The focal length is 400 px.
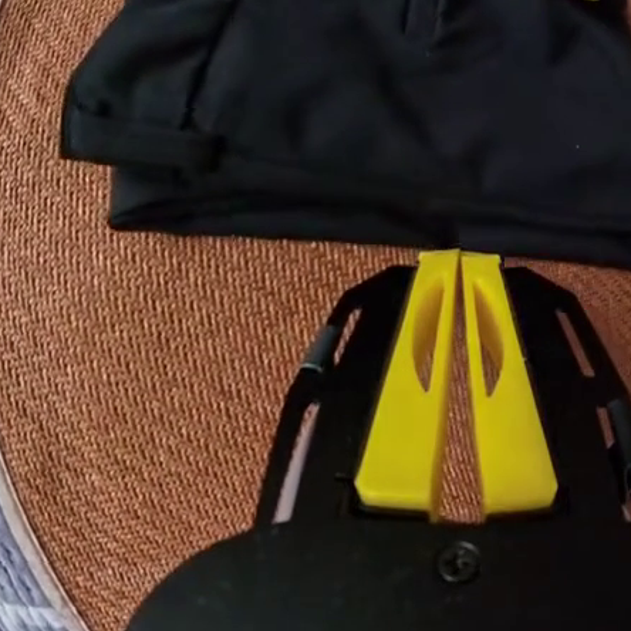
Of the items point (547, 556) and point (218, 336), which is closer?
point (547, 556)

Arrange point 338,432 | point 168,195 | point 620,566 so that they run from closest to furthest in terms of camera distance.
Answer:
point 620,566 < point 338,432 < point 168,195

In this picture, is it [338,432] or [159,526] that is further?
[159,526]

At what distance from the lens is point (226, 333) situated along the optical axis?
0.704 ft

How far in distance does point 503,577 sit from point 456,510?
21.4 centimetres

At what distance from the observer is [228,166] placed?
191 mm

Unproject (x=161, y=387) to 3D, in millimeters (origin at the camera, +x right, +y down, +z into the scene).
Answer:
(-82, 38, 210)

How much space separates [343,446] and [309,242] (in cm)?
15.7

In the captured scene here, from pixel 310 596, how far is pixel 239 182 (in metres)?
0.180

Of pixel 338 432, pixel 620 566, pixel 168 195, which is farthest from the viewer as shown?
pixel 168 195

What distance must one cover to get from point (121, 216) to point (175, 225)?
29 mm

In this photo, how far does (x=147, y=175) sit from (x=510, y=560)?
20.8cm

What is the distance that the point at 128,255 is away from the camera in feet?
0.663

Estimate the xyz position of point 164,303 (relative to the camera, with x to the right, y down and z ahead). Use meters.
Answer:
(-0.079, -0.004, 0.208)

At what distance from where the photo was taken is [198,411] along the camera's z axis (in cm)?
21.4

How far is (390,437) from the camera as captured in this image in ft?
0.246

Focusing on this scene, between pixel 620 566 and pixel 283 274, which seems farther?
pixel 283 274

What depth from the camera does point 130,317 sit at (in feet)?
0.670

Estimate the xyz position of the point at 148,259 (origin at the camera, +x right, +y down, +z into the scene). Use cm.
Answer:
(-8.8, -2.6, 20.4)

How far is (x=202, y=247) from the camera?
0.687ft

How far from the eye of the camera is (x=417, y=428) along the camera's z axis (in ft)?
0.246

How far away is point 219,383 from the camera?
0.706ft

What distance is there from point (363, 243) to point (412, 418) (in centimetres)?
15.6
